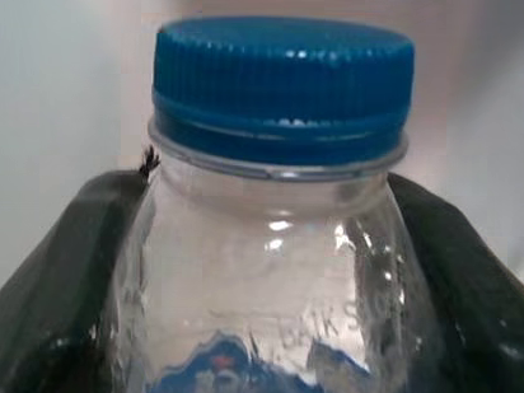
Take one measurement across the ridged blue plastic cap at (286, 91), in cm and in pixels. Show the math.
Actual span ≈ 3.5 cm
Edge pixels: (152, 84), (411, 98)
Span in pixels = √((411 - 152)² + (98 - 84)²) = 259 px
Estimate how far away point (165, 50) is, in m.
0.065
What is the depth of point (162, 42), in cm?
6.7
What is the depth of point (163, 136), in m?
0.069
